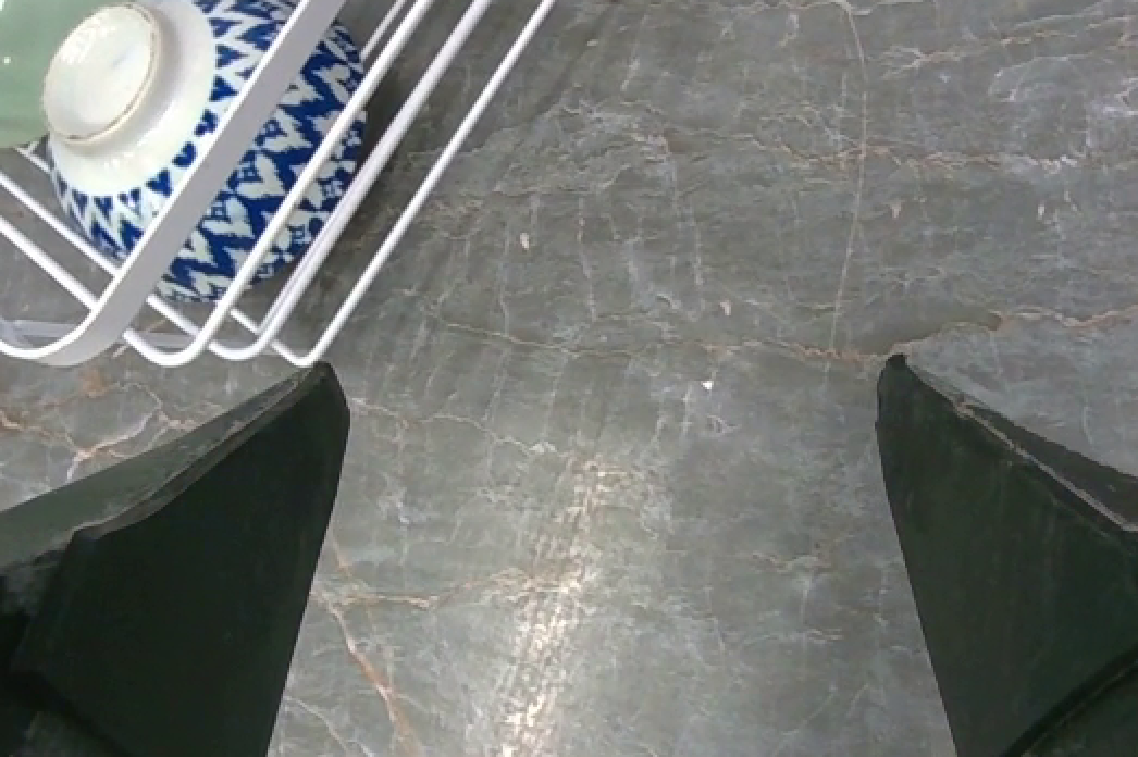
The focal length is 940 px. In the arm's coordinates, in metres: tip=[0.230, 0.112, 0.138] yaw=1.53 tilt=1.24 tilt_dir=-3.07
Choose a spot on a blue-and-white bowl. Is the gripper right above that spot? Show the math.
Blue-and-white bowl: at (157, 59)
Spot straight below the gripper: (757, 481)
Gap right in the picture ≈ -0.160 m
Gap up in the picture ≈ 0.121 m
Picture right, in the arm's axes = (cos(yaw), sin(yaw)) = (cos(1.53), sin(1.53)) = (0.041, 0.999)
Picture up, in the arm's axes = (-sin(yaw), cos(yaw)) = (-0.999, 0.041)
Move = gap right × picture right + gap up × picture up = -0.160 × (0.041, 0.999) + 0.121 × (-0.999, 0.041) = (-0.127, -0.155) m
Goal = tip + move = (0.230, 0.112) + (-0.127, -0.155) = (0.103, -0.043) m
Distance to move = √((-0.127)² + (-0.155)²) = 0.200 m
Lined up (within 0.02 m)? 0.200 ≥ 0.02, so no
